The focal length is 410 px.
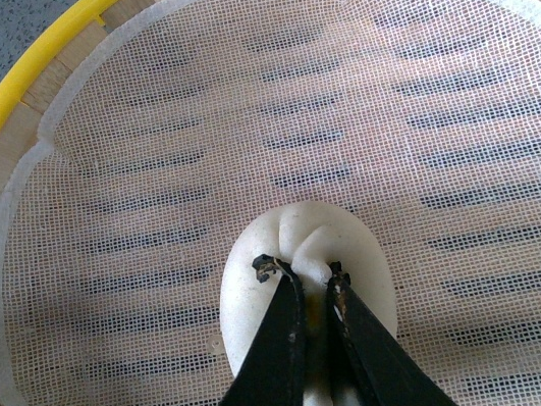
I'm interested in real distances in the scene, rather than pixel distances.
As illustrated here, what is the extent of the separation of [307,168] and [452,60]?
0.063 meters

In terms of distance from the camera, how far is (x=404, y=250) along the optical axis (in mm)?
126

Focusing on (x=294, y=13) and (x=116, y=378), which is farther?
(x=294, y=13)

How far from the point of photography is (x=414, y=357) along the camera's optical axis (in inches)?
4.67

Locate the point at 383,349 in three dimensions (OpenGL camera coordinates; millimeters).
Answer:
(19, -25, -69)

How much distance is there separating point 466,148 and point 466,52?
3.4 centimetres

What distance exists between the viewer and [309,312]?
0.278ft

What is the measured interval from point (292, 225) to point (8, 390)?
9.6 centimetres

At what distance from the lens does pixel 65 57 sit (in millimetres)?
127

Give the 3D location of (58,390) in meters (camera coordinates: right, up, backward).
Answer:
(-0.064, -0.057, -0.123)

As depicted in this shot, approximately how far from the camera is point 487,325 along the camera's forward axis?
0.117 meters

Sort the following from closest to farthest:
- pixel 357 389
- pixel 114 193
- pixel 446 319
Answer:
pixel 357 389 < pixel 446 319 < pixel 114 193

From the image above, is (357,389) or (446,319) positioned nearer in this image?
(357,389)

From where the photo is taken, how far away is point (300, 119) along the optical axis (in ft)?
0.465

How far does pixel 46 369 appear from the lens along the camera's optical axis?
12.4 centimetres

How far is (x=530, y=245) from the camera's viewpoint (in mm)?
122

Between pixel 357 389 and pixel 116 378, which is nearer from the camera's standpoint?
pixel 357 389

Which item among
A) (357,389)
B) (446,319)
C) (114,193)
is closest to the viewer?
(357,389)

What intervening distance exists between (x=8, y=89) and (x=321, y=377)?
0.119m

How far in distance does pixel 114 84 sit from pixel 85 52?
0.014 m

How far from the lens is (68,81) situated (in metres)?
0.131

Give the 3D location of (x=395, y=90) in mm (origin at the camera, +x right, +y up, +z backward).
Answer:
(43, 39, -140)
